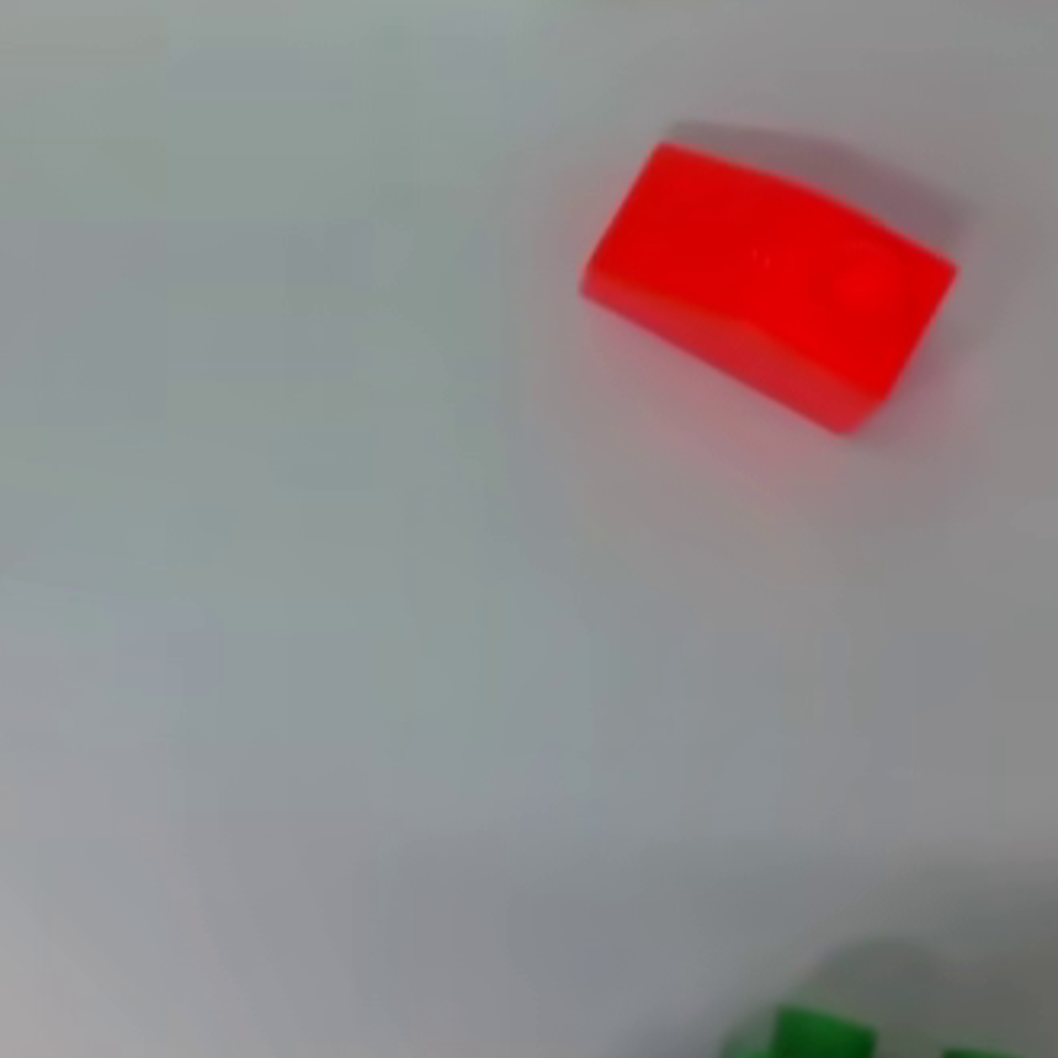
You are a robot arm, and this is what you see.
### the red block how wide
20 millimetres.

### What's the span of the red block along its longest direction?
31 millimetres.

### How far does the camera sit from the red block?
187 millimetres.

